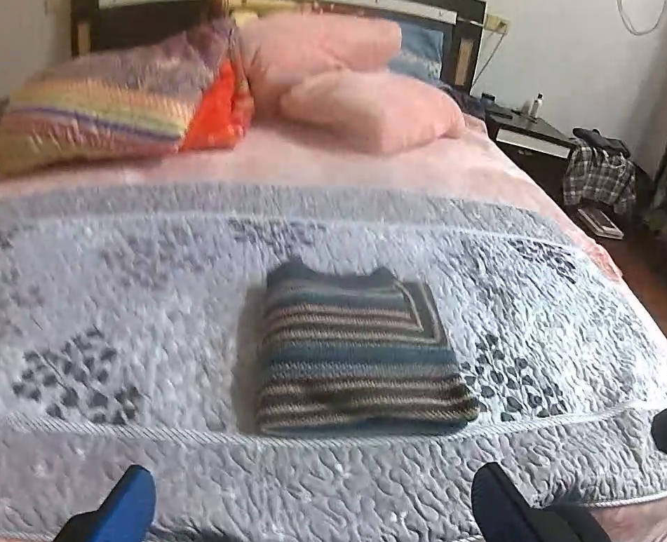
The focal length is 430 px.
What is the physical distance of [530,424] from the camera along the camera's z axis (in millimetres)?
529

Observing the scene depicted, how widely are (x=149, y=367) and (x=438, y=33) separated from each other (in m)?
2.021

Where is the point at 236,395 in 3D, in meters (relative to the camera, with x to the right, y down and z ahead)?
(-0.122, 0.154, 0.510)

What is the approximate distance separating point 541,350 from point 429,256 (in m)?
0.279

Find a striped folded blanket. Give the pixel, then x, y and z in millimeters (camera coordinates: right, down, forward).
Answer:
(102, 109), at (-551, -423, 898)

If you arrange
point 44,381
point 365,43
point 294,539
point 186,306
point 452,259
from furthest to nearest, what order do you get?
1. point 365,43
2. point 452,259
3. point 186,306
4. point 44,381
5. point 294,539

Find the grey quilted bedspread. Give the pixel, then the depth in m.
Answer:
(31, 320), 0.555 m

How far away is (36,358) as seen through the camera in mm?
498

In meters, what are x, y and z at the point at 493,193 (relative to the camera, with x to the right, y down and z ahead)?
(0.445, -0.228, 1.140)

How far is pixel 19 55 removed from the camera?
163.9cm

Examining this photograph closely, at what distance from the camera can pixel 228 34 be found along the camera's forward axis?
3.784 feet

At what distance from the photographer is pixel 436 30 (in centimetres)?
185.7

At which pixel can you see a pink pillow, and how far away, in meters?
[369, 105], 1.147 meters

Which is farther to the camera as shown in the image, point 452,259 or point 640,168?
point 640,168

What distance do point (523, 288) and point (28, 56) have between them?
2.469 metres

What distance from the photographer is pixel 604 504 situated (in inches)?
17.13

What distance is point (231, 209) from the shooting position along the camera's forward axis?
0.862 metres

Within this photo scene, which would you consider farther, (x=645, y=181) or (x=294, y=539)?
(x=645, y=181)

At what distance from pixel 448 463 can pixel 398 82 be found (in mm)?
1167

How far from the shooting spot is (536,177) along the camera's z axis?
2100 millimetres
